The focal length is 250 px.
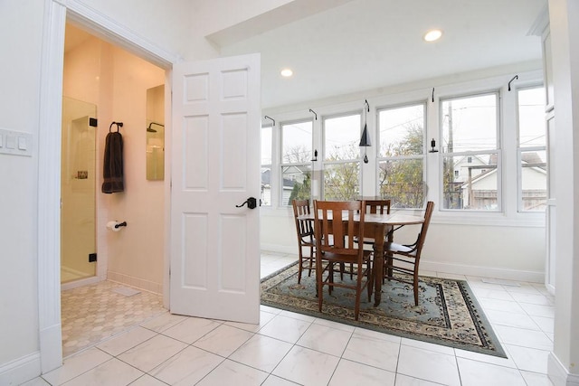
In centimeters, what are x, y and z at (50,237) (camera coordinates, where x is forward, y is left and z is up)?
(145, 141, -26)

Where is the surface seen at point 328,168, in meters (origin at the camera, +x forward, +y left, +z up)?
(4.32, -0.69, 0.43)

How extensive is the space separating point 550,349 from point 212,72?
3245mm

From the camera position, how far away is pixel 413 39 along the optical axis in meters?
2.67

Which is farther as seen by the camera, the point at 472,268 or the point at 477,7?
the point at 472,268

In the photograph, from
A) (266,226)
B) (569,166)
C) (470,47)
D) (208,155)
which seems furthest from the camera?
(266,226)

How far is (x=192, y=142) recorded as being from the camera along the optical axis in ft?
7.04

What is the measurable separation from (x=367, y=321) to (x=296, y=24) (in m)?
2.86

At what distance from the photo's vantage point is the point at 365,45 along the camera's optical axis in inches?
110

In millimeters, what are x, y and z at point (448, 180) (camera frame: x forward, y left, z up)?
(3490, -2252, 180)

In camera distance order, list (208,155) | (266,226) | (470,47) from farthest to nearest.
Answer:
(266,226)
(470,47)
(208,155)

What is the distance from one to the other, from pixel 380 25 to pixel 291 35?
906mm

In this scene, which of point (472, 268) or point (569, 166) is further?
point (472, 268)

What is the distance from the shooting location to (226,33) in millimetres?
2291

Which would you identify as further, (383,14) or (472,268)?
(472,268)

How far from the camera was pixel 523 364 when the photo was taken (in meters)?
1.53

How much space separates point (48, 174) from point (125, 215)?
1534 mm

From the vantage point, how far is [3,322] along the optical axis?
128cm

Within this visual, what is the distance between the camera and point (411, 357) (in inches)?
62.8

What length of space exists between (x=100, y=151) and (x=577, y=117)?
412 cm

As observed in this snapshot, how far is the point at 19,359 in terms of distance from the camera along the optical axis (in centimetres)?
134

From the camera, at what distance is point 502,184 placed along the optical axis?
3.21 meters

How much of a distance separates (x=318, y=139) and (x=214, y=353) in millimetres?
3568
